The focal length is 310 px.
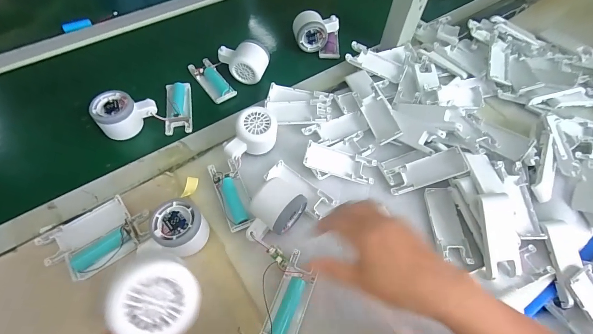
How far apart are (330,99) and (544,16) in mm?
544

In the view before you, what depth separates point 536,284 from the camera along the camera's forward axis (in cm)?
37.7

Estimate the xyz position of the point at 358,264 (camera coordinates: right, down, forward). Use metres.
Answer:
(0.054, 0.085, 0.272)

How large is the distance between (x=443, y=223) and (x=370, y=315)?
0.528 feet

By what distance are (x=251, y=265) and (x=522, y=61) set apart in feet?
1.861

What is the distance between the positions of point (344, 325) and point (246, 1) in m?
0.680

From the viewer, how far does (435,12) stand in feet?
2.155

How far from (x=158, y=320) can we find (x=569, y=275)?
1.513 ft

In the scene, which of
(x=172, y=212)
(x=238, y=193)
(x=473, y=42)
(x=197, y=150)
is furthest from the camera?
(x=473, y=42)

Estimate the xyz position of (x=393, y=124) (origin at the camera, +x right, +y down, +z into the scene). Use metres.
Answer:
(0.147, -0.065, 0.473)

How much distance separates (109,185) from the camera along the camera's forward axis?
17.39 inches

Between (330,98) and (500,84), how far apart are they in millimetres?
303

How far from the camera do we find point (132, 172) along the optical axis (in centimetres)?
45.2

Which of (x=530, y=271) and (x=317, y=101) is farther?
(x=317, y=101)

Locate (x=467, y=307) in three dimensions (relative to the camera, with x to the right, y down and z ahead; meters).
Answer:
(0.136, 0.112, 0.247)

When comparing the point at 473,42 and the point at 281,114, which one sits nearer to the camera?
the point at 281,114

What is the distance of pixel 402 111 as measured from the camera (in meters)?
0.495

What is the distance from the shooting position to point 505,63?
1.807ft

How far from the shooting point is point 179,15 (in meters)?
0.665

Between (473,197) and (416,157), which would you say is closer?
(473,197)

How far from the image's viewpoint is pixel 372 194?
0.449 meters

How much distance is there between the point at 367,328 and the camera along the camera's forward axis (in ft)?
1.169

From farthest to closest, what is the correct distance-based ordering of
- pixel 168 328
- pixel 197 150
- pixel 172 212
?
1. pixel 197 150
2. pixel 172 212
3. pixel 168 328
